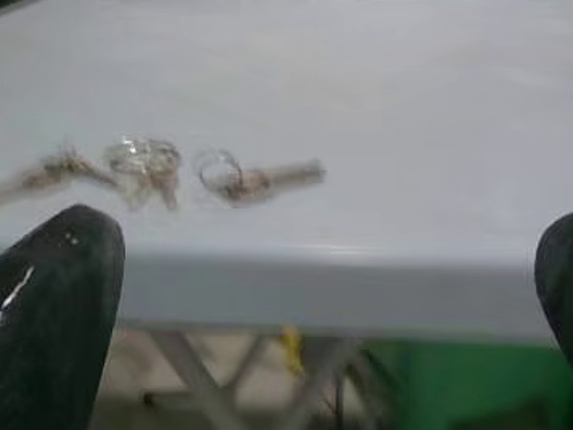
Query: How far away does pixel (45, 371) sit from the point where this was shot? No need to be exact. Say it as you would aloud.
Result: Seven centimetres
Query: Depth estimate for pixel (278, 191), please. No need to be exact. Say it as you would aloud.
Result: Thirty-three centimetres
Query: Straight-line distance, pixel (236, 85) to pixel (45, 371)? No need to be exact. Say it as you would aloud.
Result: Forty-five centimetres
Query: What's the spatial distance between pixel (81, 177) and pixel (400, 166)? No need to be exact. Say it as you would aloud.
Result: Seventeen centimetres
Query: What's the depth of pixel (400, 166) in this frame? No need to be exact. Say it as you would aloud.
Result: Thirty-five centimetres
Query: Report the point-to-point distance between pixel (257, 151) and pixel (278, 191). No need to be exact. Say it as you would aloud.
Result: Five centimetres
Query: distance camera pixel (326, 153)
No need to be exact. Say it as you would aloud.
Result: Thirty-seven centimetres
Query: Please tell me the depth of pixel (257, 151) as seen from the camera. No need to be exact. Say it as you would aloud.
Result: Thirty-seven centimetres
